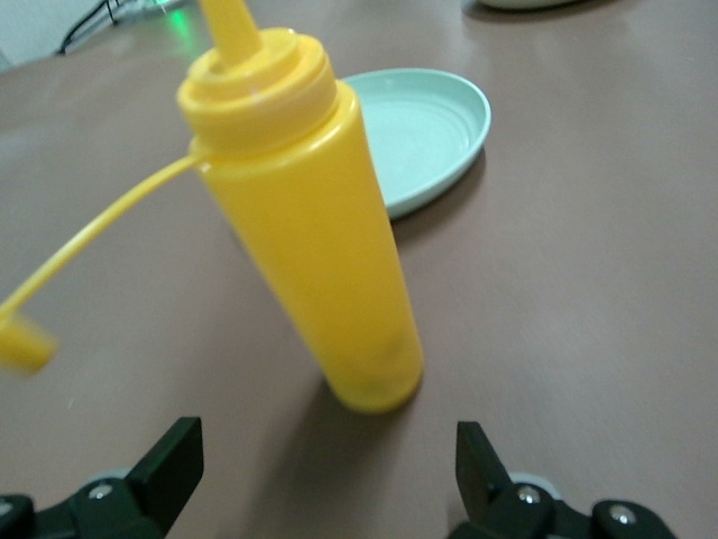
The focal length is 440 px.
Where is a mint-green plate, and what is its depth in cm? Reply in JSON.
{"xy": [427, 117], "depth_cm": 34.6}
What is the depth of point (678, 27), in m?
0.361
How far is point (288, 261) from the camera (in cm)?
12.5
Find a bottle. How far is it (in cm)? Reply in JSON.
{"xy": [281, 148], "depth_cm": 10.1}
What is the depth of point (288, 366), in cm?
22.5
